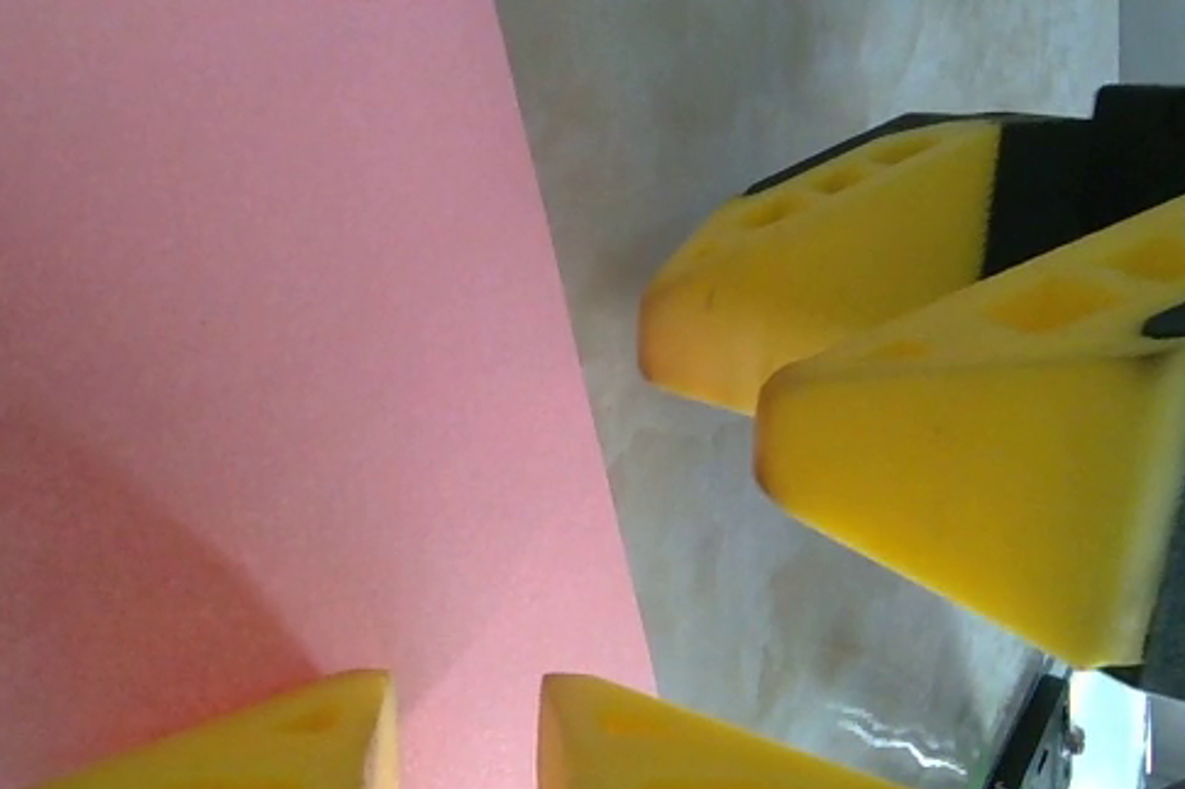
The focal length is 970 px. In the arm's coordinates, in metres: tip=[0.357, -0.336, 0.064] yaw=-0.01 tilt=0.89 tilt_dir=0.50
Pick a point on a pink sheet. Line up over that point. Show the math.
Pink sheet: at (142, 374)
Spot straight below the gripper: (210, 614)
Offset right in the image ≈ -0.009 m
Offset up in the image ≈ 0.032 m
Image right, in the arm's axes = (cos(yaw), sin(yaw)) = (cos(-0.01), sin(-0.01)) = (1.000, -0.010)
Image up, in the arm's axes = (-sin(yaw), cos(yaw)) = (0.010, 1.000)
Move = offset right · image right + offset up · image up = -0.009 · (1.000, -0.010) + 0.032 · (0.010, 1.000) = (-0.009, 0.032) m
New position = tip + move = (0.357, -0.336) + (-0.009, 0.032) = (0.348, -0.304) m
Length of the move = √((-0.009)² + 0.032²) = 0.033 m
Lined up before the move (within 0.02 m)? 0.033 ≥ 0.02, so no
